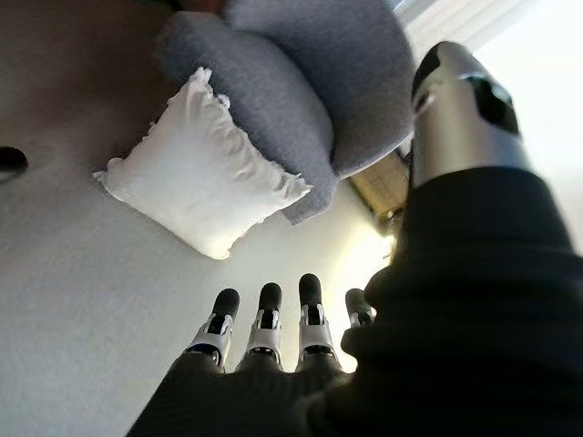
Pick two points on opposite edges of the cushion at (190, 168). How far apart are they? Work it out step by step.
Actual size ≈ 33.7 cm
Opposite edges: (154, 125), (245, 232)
Size in the image = √((245 − 154)² + (232 − 125)²) = 140 px
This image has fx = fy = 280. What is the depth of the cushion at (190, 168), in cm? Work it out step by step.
Distance from the camera = focal length × actual size ÷ size in the image = 280 × 33.7 ÷ 140 = 67.4 cm
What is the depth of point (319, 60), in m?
1.069
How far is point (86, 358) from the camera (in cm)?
56.6
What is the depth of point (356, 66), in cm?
104.1
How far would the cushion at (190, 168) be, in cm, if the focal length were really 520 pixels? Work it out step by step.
Distance from the camera = focal length × actual size ÷ size in the image = 520 × 33.7 ÷ 140 = 125.2 cm
